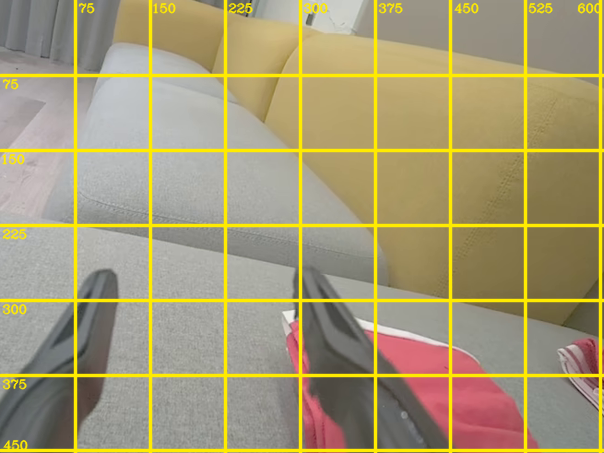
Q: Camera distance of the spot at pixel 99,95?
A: 1.20 m
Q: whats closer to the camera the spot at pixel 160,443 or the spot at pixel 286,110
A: the spot at pixel 160,443
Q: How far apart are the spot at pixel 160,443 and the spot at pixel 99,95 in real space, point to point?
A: 1.19 m
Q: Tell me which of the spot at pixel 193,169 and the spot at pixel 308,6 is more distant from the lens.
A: the spot at pixel 308,6
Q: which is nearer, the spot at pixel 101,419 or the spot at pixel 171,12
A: the spot at pixel 101,419
